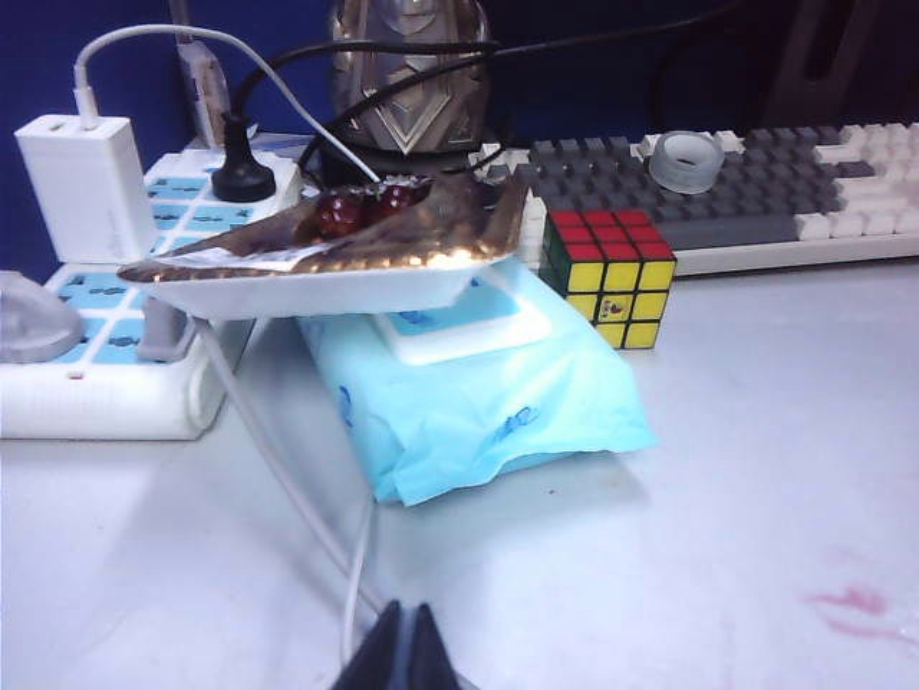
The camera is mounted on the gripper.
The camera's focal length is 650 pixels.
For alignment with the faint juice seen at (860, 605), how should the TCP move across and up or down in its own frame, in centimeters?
14.8 to the right and 11.6 down

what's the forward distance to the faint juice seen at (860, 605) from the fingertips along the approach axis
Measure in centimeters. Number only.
9.8

